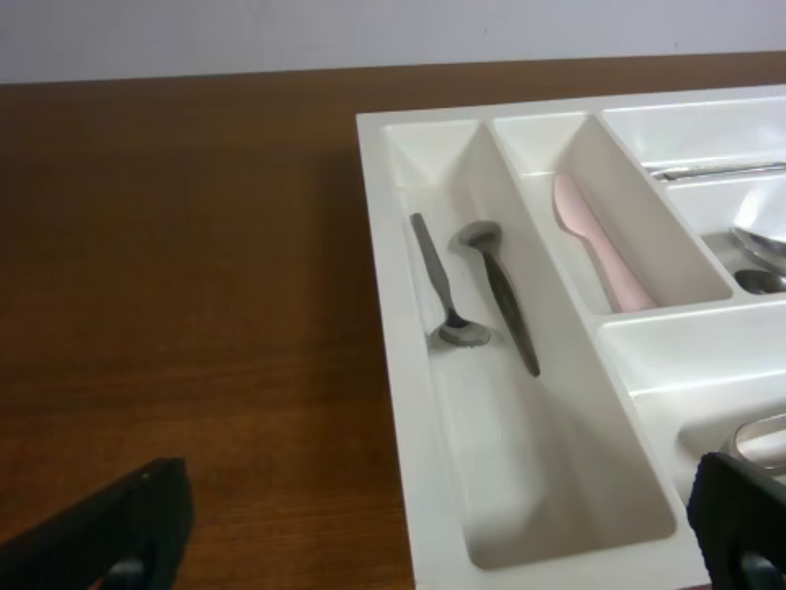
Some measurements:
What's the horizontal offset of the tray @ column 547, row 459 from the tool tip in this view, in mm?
Roughly 48 millimeters to the right for the tray @ column 547, row 459.

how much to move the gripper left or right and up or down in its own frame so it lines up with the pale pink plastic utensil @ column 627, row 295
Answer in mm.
The sideways and vertical offset from the gripper's axis to the pale pink plastic utensil @ column 627, row 295 is 111 millimeters to the right and 70 millimeters down.

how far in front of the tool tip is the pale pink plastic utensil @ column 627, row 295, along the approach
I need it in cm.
The pale pink plastic utensil @ column 627, row 295: 22.0 centimeters.

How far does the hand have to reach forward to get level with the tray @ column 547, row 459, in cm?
11.9 centimeters from the fingertips.

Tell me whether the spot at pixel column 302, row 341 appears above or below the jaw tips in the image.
The spot at pixel column 302, row 341 appears above the jaw tips in the image.

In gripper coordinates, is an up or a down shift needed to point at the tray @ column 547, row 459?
For pointing at the tray @ column 547, row 459, the required vertical shift in the tool frame is down.

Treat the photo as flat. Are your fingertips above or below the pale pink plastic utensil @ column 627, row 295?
In the photo, the fingertips are below the pale pink plastic utensil @ column 627, row 295.

